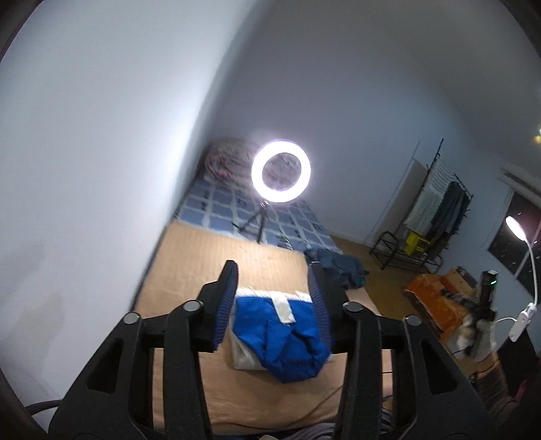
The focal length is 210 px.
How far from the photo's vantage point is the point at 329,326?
0.070 meters

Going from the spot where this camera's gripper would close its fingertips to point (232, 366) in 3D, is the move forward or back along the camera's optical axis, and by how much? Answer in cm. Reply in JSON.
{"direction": "forward", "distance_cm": 27.5}

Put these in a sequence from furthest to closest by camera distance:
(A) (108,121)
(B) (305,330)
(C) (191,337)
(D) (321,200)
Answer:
(D) (321,200) → (B) (305,330) → (A) (108,121) → (C) (191,337)

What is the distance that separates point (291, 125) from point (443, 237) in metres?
2.431

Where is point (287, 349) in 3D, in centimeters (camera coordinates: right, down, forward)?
(4.4, 33.8, 45.7)

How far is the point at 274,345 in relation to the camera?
1.483 ft

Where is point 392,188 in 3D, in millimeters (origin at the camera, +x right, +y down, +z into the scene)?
(1503, -349, 2268)

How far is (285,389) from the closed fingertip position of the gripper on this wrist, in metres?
0.474

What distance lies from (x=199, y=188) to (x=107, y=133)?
44.72 inches

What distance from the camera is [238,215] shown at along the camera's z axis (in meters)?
1.148

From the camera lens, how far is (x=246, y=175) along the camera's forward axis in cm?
140.3

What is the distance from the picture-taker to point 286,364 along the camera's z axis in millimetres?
421

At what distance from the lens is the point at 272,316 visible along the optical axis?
21.39 inches

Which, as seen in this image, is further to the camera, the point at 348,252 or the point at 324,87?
the point at 348,252

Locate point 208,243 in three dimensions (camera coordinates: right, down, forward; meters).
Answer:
(-0.248, 0.106, 0.805)

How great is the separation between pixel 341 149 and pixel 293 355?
1911mm

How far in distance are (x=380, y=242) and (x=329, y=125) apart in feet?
5.229

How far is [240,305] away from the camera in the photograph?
538 millimetres

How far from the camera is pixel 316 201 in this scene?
2.153m

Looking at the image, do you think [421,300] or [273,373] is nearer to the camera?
[273,373]

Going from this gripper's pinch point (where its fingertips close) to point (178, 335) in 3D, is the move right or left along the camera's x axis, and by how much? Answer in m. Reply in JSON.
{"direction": "left", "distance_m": 0.033}

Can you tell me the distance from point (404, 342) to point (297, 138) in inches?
75.00

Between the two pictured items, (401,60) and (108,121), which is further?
(401,60)

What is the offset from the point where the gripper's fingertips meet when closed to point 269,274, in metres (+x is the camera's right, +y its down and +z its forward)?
(-0.005, 0.190, 0.669)

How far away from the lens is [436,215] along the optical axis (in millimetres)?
2087

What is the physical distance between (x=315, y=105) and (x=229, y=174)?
1.042m

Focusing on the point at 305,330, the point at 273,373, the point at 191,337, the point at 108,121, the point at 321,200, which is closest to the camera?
the point at 191,337
